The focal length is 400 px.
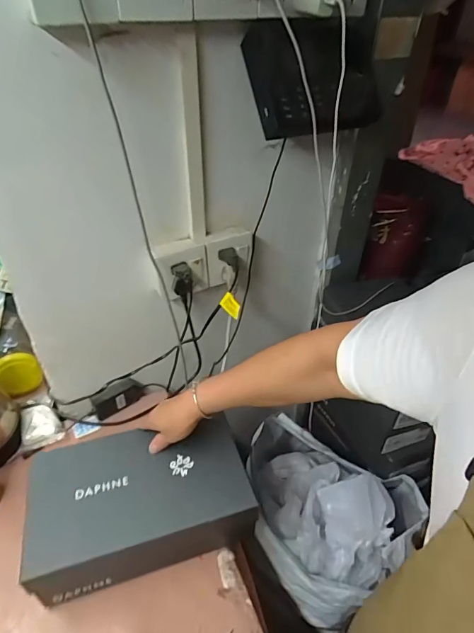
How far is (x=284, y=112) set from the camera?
0.535 m

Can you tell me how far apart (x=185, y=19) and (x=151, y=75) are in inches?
3.72

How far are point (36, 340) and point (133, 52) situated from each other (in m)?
0.441

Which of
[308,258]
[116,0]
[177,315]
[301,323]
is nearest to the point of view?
[116,0]

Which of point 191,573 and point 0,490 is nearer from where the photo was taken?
point 191,573

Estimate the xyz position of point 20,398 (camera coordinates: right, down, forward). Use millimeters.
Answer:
(-423, 161, 793)

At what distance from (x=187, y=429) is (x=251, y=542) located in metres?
0.324

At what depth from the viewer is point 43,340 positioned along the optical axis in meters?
0.655

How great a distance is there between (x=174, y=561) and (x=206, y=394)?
0.845 feet

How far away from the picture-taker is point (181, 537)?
1.753 feet

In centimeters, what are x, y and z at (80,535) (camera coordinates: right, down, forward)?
(-19.9, 27.8, 51.4)

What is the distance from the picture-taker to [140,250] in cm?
65.8

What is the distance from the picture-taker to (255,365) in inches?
19.08

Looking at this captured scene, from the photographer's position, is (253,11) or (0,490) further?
(0,490)

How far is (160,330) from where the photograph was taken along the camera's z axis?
2.476 ft

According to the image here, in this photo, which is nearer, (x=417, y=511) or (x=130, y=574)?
(x=130, y=574)

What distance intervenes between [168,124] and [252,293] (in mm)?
365

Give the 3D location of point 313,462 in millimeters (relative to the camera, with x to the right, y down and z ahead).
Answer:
(167, 316, 880)

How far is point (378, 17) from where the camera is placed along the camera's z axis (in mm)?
583

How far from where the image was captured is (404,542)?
2.154 feet

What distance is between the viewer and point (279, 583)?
71.8 centimetres

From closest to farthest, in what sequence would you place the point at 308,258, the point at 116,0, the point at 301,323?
the point at 116,0
the point at 308,258
the point at 301,323

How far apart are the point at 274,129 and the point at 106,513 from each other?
556mm
